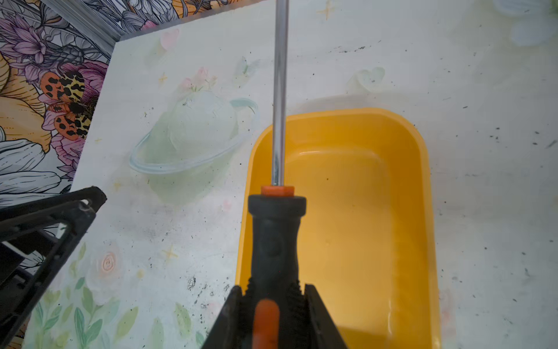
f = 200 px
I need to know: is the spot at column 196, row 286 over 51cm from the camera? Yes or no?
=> no
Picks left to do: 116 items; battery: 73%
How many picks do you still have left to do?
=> 116 items
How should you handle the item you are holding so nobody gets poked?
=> Grip the handle firmly, tip away from people
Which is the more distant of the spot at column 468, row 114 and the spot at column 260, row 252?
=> the spot at column 468, row 114
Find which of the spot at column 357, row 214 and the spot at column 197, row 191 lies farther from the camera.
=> the spot at column 197, row 191
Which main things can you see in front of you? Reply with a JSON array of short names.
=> ["screwdriver", "yellow-orange bin", "white surface with printed pictures", "floral patterned fabric", "black gripper parts"]
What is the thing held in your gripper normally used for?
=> Turning screws
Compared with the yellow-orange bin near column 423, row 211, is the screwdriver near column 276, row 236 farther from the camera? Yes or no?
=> no
